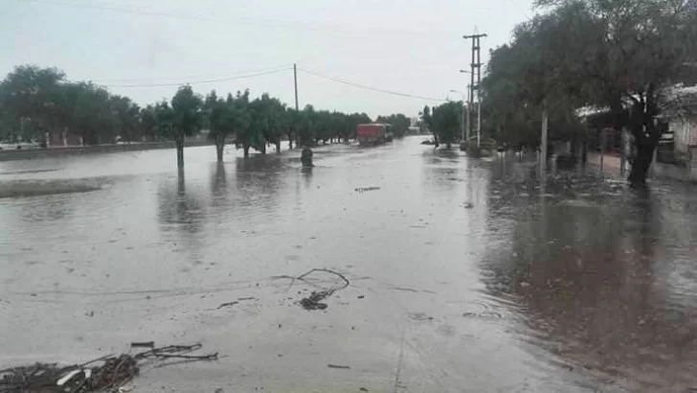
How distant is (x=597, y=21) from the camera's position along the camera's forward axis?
22.4 meters

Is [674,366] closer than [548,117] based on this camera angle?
Yes

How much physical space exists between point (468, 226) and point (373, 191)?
9017 mm

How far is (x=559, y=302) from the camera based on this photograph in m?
7.93

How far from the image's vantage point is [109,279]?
371 inches

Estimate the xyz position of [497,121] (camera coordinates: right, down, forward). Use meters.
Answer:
(11.70, -5.91, 52.09)

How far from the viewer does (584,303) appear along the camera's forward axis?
7871mm

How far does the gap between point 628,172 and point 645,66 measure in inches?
484

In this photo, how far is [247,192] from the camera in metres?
23.6

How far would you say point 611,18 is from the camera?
22.2 metres

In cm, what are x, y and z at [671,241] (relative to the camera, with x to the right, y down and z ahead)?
(610, 84, 1251)

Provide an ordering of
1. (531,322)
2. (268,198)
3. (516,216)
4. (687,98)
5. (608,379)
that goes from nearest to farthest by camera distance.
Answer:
1. (608,379)
2. (531,322)
3. (516,216)
4. (268,198)
5. (687,98)

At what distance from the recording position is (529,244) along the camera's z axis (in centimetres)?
1211

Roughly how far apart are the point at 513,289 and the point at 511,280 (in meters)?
0.58

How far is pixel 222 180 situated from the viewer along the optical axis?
2973 centimetres

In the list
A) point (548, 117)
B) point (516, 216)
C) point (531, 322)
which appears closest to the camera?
point (531, 322)

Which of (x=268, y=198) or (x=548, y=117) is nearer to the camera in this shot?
(x=268, y=198)

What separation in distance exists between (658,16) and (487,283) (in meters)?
15.8

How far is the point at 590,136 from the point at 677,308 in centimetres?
3834

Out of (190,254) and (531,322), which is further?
(190,254)

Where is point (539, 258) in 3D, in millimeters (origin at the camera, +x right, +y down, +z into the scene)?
(3112, 1006, 10797)

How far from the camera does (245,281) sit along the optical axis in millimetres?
9258

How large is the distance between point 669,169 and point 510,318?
25096mm
